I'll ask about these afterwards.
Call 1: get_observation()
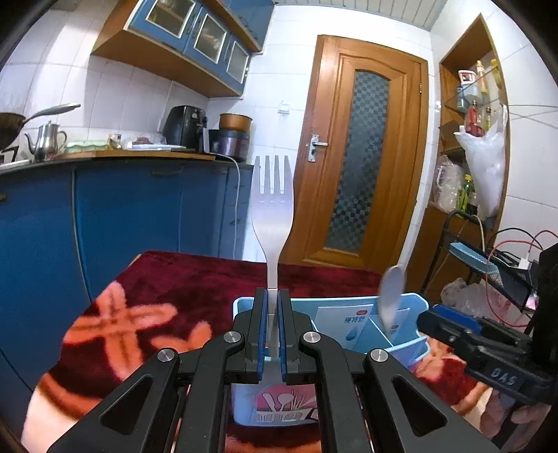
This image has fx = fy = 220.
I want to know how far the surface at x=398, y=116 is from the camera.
108.8 centimetres
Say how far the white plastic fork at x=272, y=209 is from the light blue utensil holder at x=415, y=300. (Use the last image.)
18.2 centimetres
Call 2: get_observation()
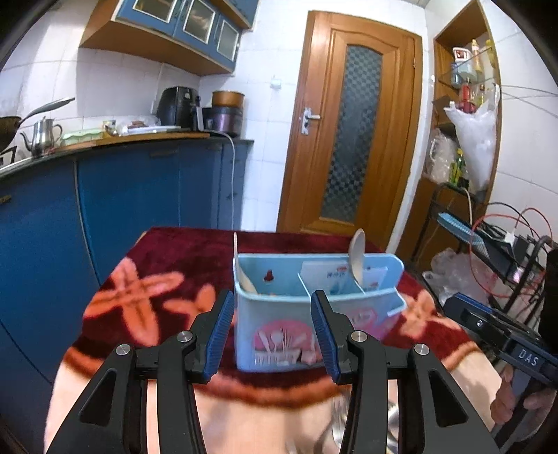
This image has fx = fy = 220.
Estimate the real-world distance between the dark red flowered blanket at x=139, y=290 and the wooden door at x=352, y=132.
140.1 centimetres
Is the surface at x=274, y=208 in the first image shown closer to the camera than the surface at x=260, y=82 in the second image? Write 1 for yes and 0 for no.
1
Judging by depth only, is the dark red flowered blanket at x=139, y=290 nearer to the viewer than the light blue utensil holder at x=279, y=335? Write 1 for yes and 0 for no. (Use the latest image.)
0
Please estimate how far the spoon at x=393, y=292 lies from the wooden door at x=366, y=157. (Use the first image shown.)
130.3 centimetres
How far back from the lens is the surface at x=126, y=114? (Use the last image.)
82.5 centimetres
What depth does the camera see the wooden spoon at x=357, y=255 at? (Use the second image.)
21.3 centimetres
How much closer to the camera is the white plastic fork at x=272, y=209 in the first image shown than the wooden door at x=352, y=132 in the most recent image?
106.6 centimetres
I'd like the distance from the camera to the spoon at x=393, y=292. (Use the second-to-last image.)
16.2 centimetres
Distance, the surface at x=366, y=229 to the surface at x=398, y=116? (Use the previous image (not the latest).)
82.9 centimetres
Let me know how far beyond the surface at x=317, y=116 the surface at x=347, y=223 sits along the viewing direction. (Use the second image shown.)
29.2 centimetres
